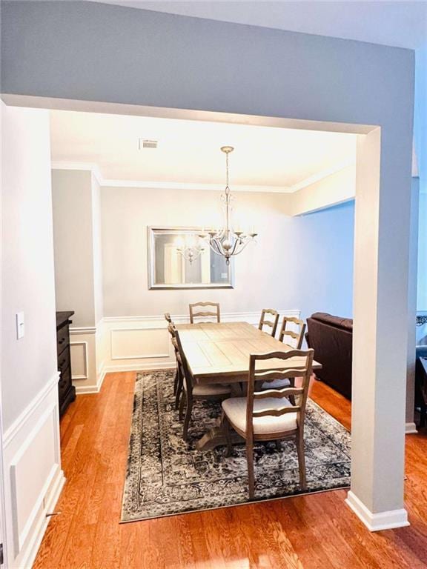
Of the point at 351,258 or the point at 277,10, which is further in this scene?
the point at 351,258

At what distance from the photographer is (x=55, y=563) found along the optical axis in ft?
5.21

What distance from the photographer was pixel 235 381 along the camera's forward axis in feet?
7.77

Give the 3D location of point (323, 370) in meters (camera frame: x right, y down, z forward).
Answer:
(1.41, 1.11, 3.99)

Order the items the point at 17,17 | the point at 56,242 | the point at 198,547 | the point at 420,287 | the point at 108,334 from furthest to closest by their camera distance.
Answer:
the point at 420,287 → the point at 108,334 → the point at 56,242 → the point at 198,547 → the point at 17,17

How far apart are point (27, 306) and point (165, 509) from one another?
1.48 m

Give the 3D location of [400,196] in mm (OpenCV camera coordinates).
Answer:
(1041, -488, 1729)

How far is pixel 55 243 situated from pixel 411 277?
3.74 metres

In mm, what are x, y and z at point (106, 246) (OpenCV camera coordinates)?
(-1535, -547, 4457)

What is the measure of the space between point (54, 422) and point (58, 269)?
6.81 feet

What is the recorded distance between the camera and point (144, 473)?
7.44 feet

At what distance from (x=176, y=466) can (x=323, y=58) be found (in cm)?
279

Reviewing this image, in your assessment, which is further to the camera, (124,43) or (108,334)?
(108,334)

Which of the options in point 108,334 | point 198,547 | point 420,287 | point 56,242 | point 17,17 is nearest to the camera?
point 17,17

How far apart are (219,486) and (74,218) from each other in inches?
125

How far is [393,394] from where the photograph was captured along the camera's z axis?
5.84 ft

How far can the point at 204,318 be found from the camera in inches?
187

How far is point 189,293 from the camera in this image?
470 centimetres

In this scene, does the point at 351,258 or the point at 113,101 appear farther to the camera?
the point at 351,258

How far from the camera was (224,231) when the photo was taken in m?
3.47

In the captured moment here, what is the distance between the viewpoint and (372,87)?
170cm

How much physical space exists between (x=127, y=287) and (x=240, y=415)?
2.88 meters

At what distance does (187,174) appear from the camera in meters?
4.19
